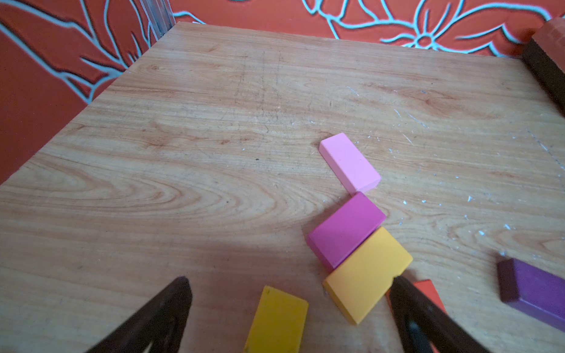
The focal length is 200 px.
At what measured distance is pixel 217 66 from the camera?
303 mm

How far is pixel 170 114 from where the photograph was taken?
24.1 cm

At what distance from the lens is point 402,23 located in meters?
0.349

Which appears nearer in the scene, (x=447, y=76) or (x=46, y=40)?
(x=46, y=40)

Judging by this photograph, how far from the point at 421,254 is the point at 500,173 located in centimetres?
13.3

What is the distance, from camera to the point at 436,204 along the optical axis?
17.9 centimetres

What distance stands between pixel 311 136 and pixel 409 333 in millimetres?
175

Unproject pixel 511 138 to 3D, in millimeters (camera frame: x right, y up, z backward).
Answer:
(264, 40, -225)

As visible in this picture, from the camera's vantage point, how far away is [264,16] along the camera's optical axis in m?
0.369

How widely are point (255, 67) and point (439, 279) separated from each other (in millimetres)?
312

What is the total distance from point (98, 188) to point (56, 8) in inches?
8.92

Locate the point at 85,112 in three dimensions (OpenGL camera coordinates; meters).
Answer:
(-0.229, 0.070, -0.244)

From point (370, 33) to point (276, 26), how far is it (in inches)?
6.86

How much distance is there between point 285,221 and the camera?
17.0cm

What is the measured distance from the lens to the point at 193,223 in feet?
0.552

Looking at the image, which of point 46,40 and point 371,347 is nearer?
point 371,347

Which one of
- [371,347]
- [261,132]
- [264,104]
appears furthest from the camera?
[264,104]

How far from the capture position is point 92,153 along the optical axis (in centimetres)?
20.8

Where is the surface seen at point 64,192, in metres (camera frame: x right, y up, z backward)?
(-0.189, -0.012, -0.184)

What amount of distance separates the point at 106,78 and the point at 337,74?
1.123ft

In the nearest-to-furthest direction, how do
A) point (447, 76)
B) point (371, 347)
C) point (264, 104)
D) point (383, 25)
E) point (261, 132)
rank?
point (371, 347)
point (261, 132)
point (264, 104)
point (447, 76)
point (383, 25)

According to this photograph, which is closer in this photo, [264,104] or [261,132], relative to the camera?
[261,132]

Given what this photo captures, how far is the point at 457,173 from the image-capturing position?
0.198 meters
